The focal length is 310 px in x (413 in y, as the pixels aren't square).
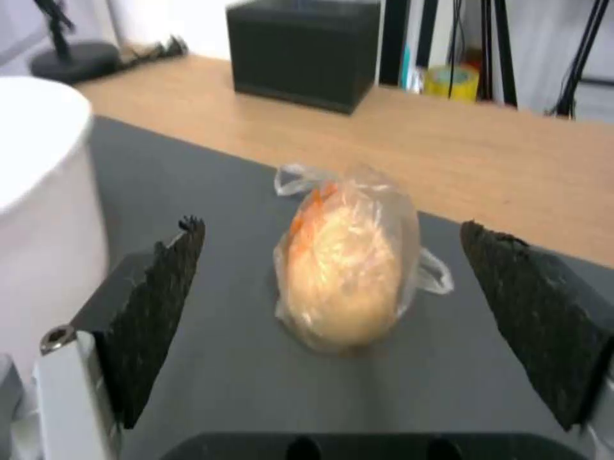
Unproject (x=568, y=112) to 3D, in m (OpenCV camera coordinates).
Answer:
(1.276, -0.437, 1.520)

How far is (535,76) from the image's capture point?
2210mm

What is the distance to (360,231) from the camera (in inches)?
7.45

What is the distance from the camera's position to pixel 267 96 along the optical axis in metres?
0.491

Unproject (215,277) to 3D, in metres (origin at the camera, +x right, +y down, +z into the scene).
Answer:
(-0.071, 0.027, 0.237)

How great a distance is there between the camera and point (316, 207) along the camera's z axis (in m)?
0.200

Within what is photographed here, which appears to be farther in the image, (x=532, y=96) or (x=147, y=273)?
(x=532, y=96)

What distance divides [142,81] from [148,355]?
23.51 inches

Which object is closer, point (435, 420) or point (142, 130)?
point (435, 420)

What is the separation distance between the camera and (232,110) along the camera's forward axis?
46.6 cm

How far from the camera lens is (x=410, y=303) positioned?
0.214 meters

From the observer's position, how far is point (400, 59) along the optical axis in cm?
62.2

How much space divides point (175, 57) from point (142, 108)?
9.13 inches

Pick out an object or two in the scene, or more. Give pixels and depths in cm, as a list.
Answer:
- plastic-wrapped ball (345, 268): 18.8 cm
- black box (300, 54): 43.8 cm

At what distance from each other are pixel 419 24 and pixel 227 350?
44.82 inches

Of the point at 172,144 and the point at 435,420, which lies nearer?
the point at 435,420

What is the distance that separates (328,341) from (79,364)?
5.68 inches

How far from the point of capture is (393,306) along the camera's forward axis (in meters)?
0.193
